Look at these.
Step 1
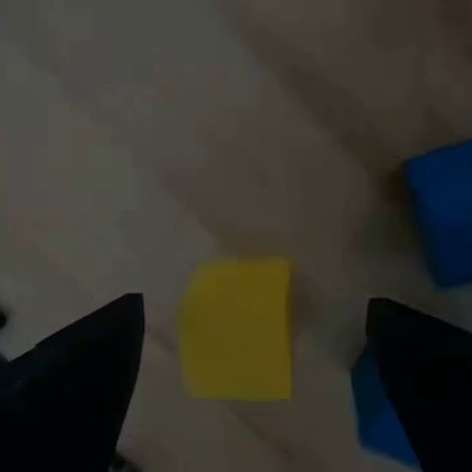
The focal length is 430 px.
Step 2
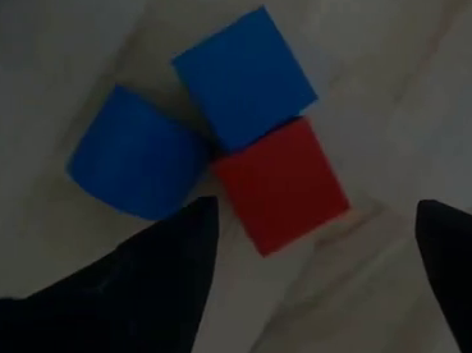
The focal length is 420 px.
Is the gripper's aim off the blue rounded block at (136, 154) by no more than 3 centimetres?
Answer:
no
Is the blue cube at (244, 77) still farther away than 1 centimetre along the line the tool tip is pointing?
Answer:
yes
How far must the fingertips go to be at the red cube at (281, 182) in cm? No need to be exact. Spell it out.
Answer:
two centimetres
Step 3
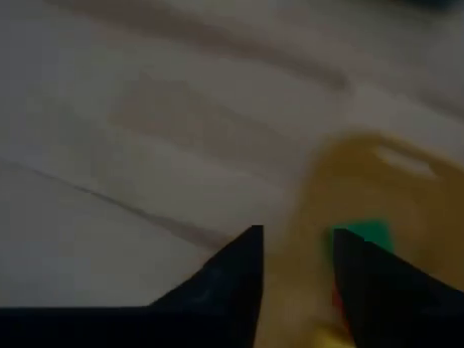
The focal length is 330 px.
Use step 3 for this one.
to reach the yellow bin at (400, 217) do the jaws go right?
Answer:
yes
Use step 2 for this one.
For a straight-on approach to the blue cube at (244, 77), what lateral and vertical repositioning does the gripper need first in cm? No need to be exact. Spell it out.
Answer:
left: two centimetres, up: three centimetres
